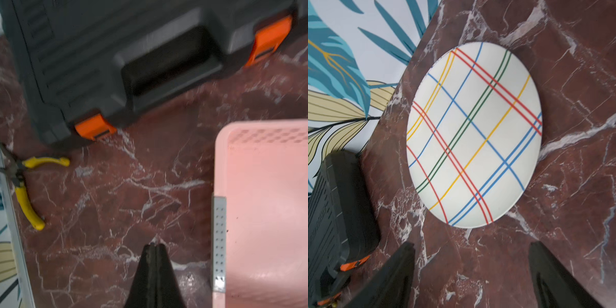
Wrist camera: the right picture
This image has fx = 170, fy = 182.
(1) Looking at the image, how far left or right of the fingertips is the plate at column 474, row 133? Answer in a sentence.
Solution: That's 3 millimetres to the right.
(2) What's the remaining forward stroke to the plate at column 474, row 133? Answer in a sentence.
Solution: I'd say 182 millimetres.
